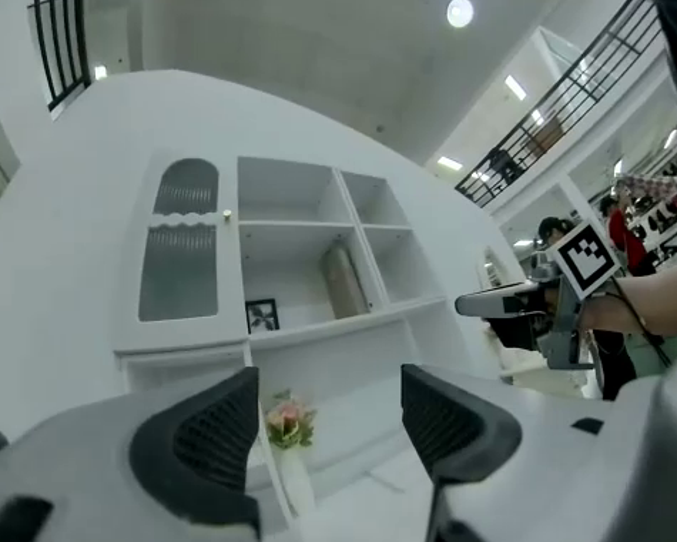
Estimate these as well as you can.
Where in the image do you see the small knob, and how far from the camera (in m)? x=227, y=216, 0.54 meters
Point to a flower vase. x=290, y=451
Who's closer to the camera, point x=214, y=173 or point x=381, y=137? point x=214, y=173
